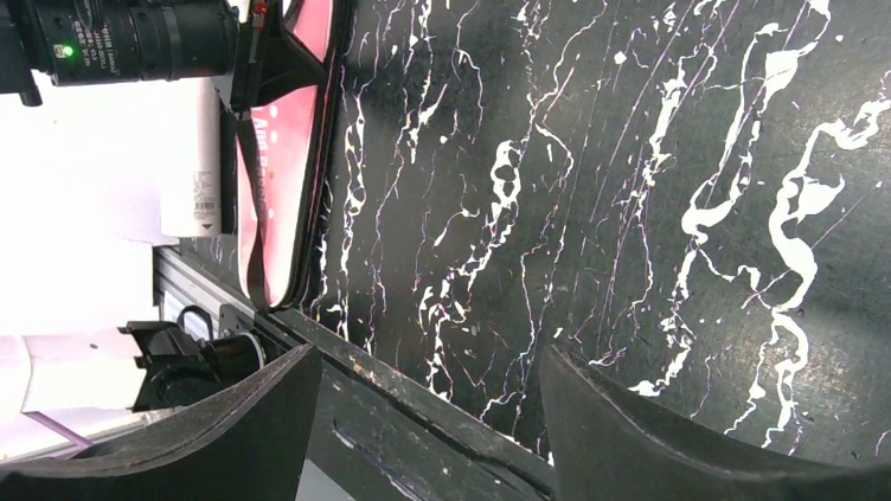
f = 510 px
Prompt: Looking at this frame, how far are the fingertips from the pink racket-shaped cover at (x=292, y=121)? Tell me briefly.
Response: Roughly 0.400 metres.

